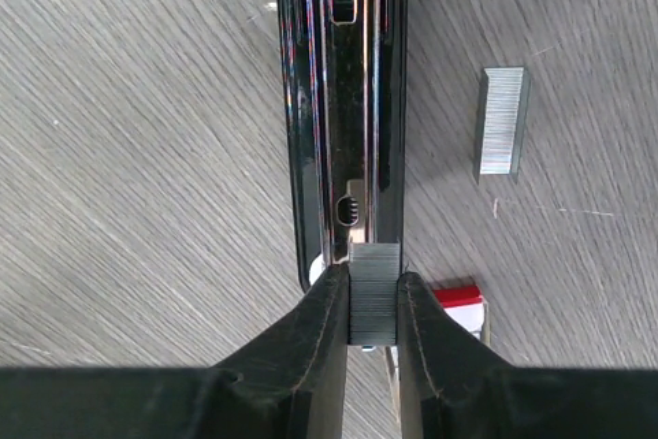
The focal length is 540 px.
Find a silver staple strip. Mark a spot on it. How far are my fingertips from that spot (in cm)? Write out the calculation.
Where the fingertips would meet: at (372, 277), depth: about 14.9 cm
Silver staple strip: at (504, 84), depth: about 15.6 cm
Ahead = object depth - fingertip depth = 15.6 - 14.9 = 0.7 cm
Right of the fingertips: about 3.8 cm
Down from the fingertips: about -5.6 cm
Distance = sqrt(ahead^2 + right^2 + down^2) = sqrt(0.7^2 + 3.8^2 + (-5.6)^2) = 6.8 cm
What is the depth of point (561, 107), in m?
0.16
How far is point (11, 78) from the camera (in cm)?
14.6
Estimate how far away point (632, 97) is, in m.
0.16
